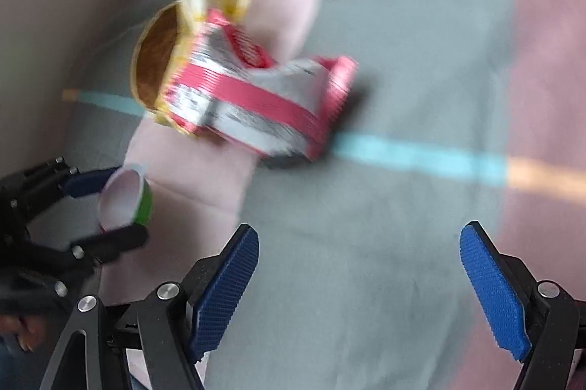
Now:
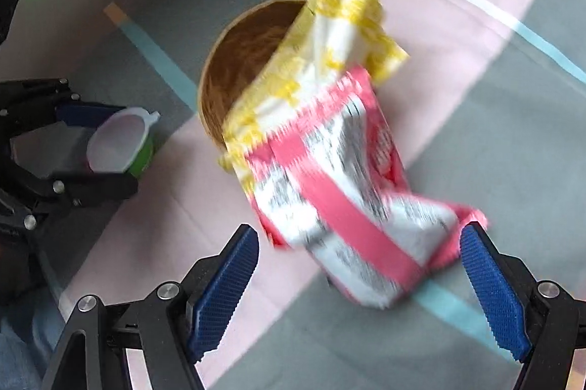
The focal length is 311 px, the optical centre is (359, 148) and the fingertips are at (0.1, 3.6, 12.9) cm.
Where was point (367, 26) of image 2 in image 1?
out of view
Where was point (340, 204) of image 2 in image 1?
[216, 78]
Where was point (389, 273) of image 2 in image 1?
[276, 119]
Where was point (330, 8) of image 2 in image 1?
out of view
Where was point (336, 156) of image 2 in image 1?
[205, 55]
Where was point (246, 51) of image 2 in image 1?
[159, 54]
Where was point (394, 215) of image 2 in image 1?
[256, 72]
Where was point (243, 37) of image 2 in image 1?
[152, 45]
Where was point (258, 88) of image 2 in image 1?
[170, 69]
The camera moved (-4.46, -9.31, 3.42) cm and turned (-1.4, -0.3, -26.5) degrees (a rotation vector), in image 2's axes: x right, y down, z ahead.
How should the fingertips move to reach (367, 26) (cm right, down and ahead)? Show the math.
Same point in image 1: out of view, so can't triangulate
Estimated depth ~ 14.7 cm
Right of the camera ~ 0.4 cm
Down from the camera ~ -6.1 cm
From the fingertips = (right, down, depth) - fingertips = (0.4, -6.1, 14.7) - (0.1, 3.6, 12.9) = (0.3, -9.7, 1.8) cm
Between the fingers? no
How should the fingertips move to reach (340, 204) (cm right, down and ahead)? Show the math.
Same point in image 1: (216, 78)
Lens distortion: too large to triangulate
Estimated depth ~ 11.7 cm
Right of the camera = (x - centre x) * depth / focal length = (340 - 359) * 11.7 / 311 = -0.7 cm
Down from the camera = (y - centre y) * depth / focal length = (204 - 148) * 11.7 / 311 = 2.1 cm
From the fingertips = (right, down, depth) - fingertips = (-0.7, 2.1, 11.7) - (0.1, 3.6, 12.9) = (-0.8, -1.5, -1.2) cm
Between the fingers? maybe
